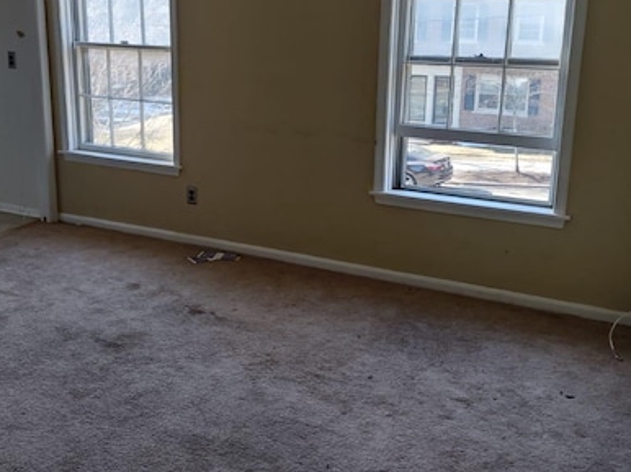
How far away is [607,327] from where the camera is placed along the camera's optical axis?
3911mm

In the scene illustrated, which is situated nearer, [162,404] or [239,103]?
[162,404]

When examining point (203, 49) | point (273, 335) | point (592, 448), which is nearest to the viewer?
point (592, 448)

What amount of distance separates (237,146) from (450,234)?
4.58ft

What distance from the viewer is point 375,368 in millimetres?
3430

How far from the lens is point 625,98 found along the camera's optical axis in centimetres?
364

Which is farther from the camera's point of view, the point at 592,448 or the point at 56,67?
the point at 56,67

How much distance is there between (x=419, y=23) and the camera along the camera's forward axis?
157 inches

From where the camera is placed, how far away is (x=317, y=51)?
13.7ft

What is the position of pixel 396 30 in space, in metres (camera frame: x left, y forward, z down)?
(-0.44, 4.00, -1.12)

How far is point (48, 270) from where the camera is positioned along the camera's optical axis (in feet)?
14.5

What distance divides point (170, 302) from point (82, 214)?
1661 mm

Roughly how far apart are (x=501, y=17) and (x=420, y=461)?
7.37 feet

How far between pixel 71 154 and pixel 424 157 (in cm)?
252

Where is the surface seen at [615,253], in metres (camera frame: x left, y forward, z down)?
(-1.48, 3.87, 0.08)

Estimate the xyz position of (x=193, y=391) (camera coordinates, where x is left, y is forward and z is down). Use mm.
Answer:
(517, 3160, 654)

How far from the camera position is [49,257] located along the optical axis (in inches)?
182

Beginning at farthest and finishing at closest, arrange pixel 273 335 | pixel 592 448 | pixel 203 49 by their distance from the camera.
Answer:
pixel 203 49
pixel 273 335
pixel 592 448

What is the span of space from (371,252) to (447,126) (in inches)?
33.8

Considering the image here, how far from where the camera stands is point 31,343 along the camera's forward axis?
138 inches

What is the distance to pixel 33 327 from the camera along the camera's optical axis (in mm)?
3675

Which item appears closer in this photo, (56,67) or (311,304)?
(311,304)

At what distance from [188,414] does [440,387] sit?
1080 mm
